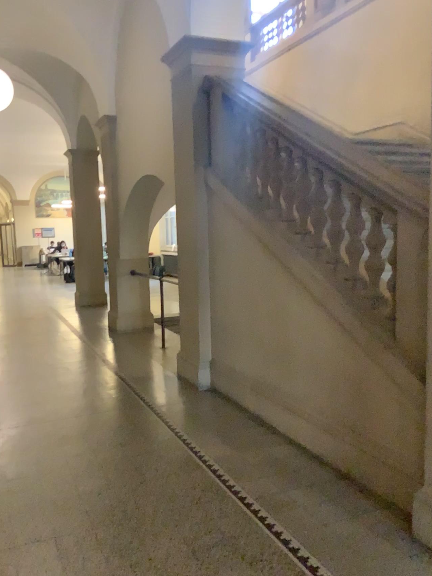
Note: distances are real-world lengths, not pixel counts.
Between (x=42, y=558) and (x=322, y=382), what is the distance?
1.96 metres

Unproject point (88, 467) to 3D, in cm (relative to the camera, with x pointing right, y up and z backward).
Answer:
(-85, -119, -356)

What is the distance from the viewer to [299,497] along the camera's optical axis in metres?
3.11

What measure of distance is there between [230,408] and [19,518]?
87.1 inches

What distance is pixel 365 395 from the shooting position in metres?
3.18

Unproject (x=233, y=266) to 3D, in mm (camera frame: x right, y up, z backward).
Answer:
(152, 195, -4758)

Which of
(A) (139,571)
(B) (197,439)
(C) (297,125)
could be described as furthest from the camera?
(B) (197,439)

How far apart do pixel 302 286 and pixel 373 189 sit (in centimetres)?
86

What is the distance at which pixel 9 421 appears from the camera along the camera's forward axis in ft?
14.6

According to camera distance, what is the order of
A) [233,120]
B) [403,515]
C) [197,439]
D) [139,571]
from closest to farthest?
[139,571]
[403,515]
[197,439]
[233,120]

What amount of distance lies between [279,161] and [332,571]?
9.22 ft

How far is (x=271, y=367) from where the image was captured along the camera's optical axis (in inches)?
165

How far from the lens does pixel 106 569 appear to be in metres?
2.49

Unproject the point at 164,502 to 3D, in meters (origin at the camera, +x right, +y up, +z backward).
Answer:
(-0.29, -1.23, -3.08)

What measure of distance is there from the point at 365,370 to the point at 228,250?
2.01 m

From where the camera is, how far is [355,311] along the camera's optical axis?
326 cm

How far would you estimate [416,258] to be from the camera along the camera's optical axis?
2.78 meters

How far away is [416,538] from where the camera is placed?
2.62 meters

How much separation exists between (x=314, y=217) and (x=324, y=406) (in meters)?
1.28

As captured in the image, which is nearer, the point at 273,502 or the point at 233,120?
the point at 273,502

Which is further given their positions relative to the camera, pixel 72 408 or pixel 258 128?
pixel 72 408

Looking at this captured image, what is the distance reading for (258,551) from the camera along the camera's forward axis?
2612 mm
